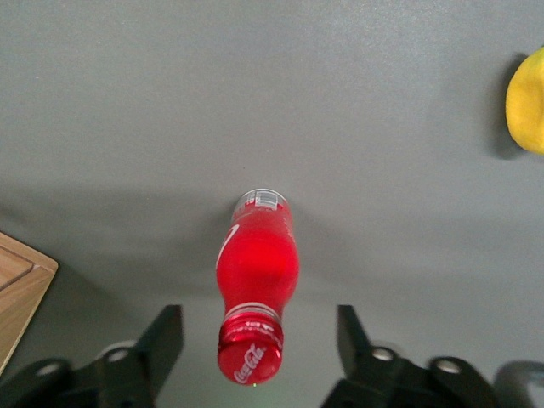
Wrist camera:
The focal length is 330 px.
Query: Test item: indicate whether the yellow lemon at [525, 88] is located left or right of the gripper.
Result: Should be right.
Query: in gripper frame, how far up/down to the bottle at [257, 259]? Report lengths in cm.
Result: The TCP, moving up or down in gripper coordinates to center on the bottle at [257, 259], needs to go 2.2 cm up.
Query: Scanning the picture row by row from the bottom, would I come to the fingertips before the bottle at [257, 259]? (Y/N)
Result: Y.
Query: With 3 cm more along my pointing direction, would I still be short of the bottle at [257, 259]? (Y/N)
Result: N
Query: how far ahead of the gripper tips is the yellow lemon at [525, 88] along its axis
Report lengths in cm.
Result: 12.8 cm more.
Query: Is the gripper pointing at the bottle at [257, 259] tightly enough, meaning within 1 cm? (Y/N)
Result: N
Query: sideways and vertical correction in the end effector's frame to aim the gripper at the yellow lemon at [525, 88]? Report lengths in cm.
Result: Move the gripper 21.2 cm to the right and 13.2 cm up.
